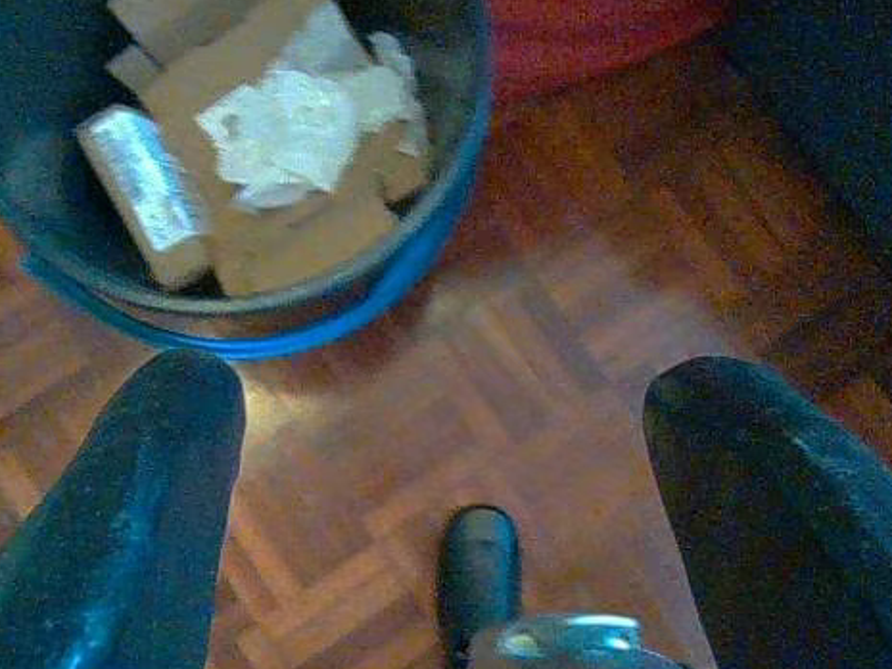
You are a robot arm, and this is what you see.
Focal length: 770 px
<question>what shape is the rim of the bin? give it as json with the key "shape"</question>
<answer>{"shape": "round"}</answer>
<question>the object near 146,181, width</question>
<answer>About 5.2 centimetres</answer>
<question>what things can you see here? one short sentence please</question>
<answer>a round bin with cardboard and crumpled white paper or tissue in it, a wooden floor, something red at the top, and the dark gripper fingers.</answer>
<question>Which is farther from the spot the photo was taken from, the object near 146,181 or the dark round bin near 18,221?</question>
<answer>The object near 146,181</answer>
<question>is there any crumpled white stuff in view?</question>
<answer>yes, there is</answer>
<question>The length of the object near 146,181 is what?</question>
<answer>About 12.9 centimetres</answer>
